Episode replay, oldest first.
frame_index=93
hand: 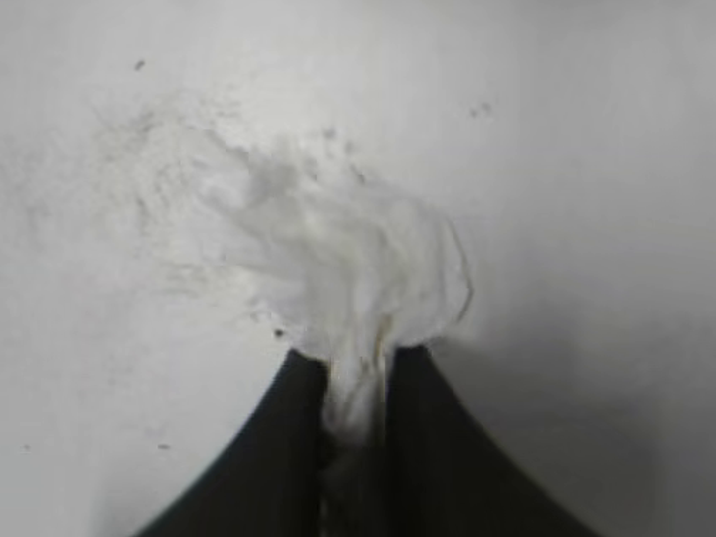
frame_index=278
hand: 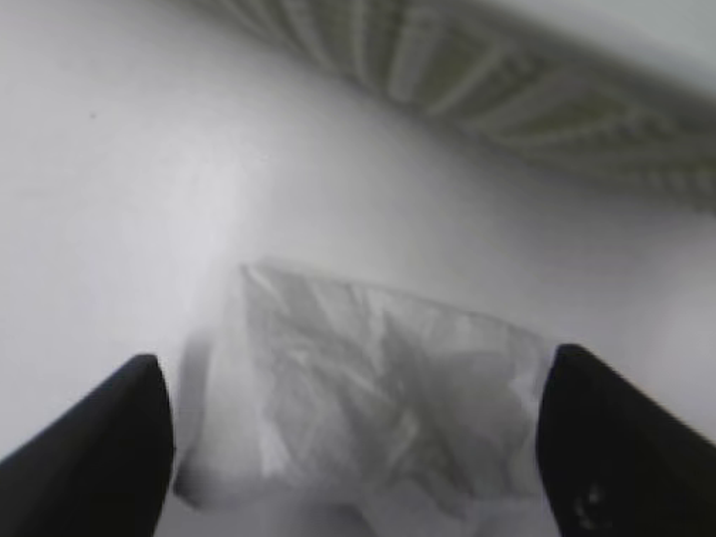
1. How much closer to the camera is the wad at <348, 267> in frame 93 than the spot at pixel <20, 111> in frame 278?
1.2 inches
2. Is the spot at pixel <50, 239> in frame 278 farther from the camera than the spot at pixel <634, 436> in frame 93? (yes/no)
yes
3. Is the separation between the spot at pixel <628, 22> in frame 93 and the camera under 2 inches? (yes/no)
no
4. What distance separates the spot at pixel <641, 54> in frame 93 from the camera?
4.2 inches
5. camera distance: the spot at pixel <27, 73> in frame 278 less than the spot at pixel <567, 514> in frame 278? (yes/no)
no
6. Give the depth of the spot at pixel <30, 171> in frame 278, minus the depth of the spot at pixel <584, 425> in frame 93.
1.1 inches
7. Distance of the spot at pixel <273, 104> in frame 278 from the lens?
5.4 inches
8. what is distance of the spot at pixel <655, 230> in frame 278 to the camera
5.3 inches
